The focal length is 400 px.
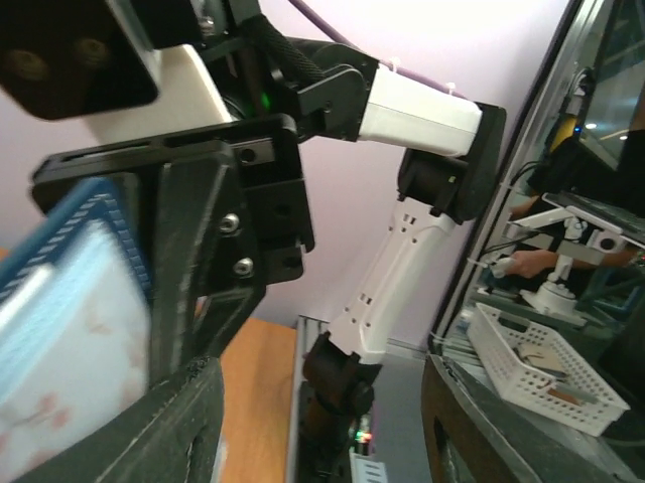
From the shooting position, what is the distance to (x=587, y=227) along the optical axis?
738 millimetres

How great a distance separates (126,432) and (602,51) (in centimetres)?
66.0

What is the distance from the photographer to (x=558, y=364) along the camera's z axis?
0.877 m

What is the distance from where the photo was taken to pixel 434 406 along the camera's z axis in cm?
9.2

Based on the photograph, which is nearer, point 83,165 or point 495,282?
point 83,165

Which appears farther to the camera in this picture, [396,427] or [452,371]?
[396,427]

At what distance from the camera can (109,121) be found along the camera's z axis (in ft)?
0.461

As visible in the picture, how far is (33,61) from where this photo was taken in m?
0.107

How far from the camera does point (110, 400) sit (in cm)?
8.3

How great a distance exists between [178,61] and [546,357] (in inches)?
39.64

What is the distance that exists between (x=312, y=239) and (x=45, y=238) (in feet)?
0.378

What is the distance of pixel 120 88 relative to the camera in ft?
0.386

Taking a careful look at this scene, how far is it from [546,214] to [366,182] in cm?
33.0

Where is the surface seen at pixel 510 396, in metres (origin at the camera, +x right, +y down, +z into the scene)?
(0.352, 0.292, 0.722)

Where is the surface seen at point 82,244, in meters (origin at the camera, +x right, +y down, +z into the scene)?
(-0.049, 0.001, 0.080)

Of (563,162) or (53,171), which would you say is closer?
(53,171)

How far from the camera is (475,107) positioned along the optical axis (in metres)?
0.377
